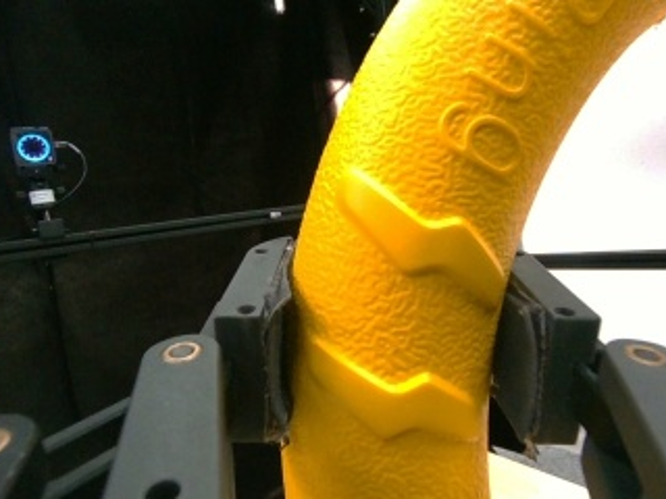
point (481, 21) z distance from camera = 6.6 centimeters
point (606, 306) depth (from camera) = 156.1 centimeters
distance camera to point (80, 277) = 103.9 centimeters
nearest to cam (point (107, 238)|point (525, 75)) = point (525, 75)
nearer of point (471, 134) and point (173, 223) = point (471, 134)
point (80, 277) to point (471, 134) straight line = 114.1 centimeters
